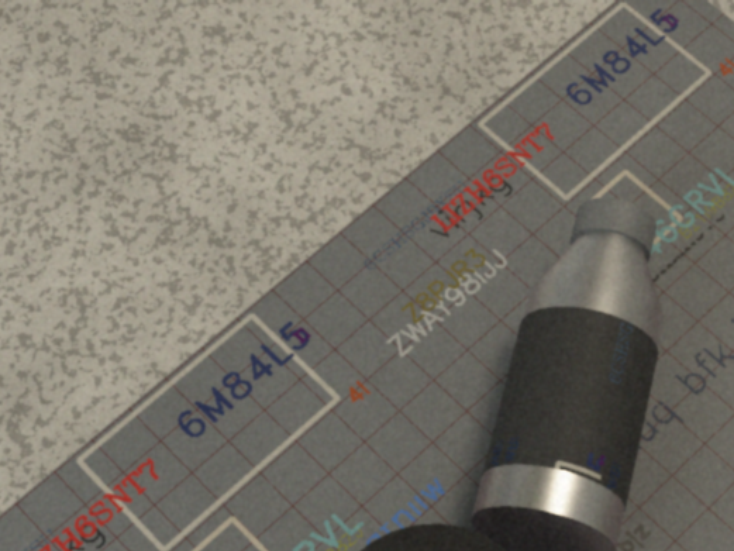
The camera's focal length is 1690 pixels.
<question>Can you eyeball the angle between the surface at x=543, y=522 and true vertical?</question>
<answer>0°</answer>
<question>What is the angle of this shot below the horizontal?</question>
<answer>62°</answer>
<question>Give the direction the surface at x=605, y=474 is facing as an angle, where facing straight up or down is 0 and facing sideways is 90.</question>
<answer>40°</answer>
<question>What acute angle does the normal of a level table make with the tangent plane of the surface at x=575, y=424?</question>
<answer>83°</answer>
